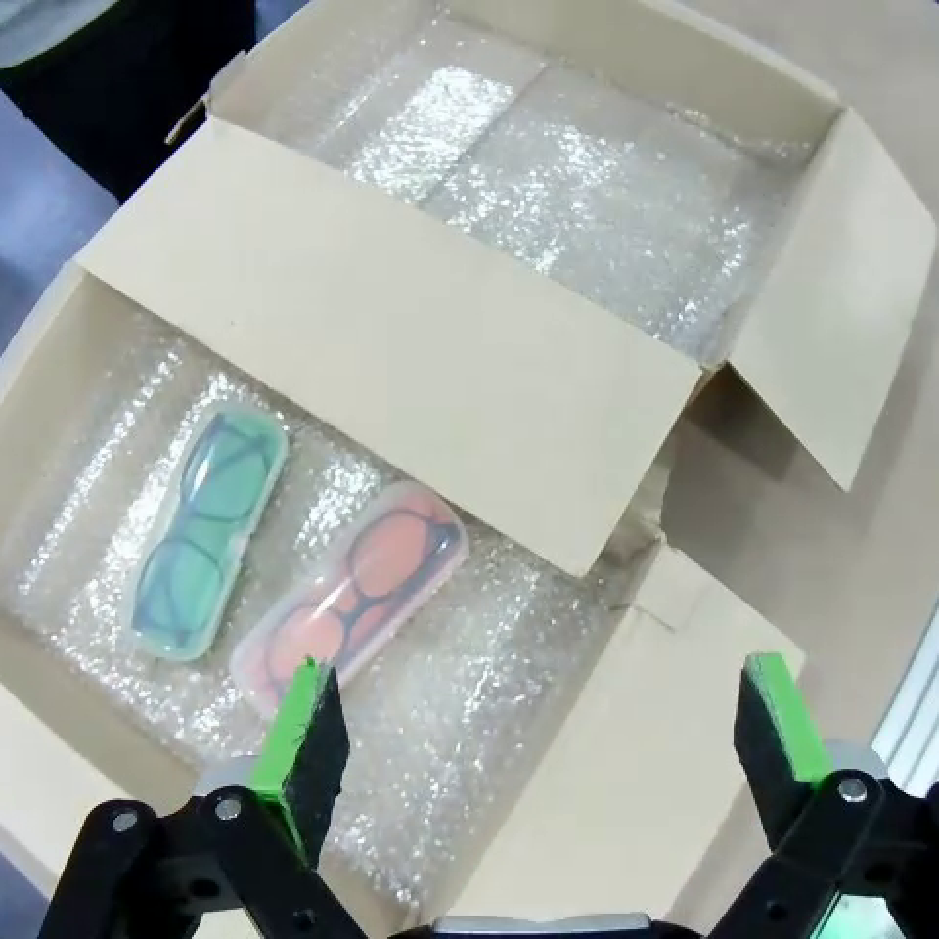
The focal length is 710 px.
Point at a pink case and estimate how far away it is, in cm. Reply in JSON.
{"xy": [405, 542], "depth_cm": 42.7}
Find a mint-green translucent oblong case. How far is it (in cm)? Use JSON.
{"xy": [227, 474], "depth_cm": 41.0}
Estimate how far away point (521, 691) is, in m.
0.410
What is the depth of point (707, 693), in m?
0.331
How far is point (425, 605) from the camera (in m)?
0.419
